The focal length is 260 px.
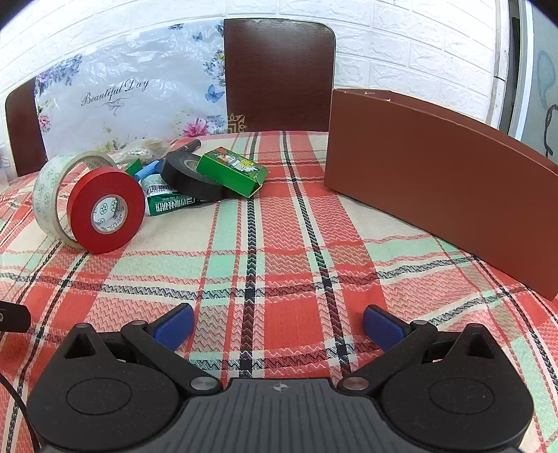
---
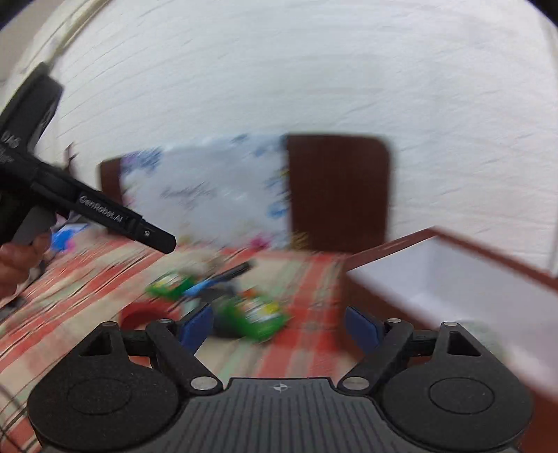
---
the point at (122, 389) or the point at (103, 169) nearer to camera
The point at (122, 389) is closest.
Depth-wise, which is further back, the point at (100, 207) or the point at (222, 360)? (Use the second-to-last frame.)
It would be the point at (100, 207).
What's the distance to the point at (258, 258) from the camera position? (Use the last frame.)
Depth: 51.7 centimetres.
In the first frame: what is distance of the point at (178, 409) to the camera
I'd say 4.5 centimetres.
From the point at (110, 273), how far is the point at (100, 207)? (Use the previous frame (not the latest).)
About 5.1 centimetres apart.
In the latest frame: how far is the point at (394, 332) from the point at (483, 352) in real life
Straight line: 3.4 centimetres.
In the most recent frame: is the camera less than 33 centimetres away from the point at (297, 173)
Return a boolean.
false
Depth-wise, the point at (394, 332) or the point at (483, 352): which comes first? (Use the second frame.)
The point at (483, 352) sits closer.
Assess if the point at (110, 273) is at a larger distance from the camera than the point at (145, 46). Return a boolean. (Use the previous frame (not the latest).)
false
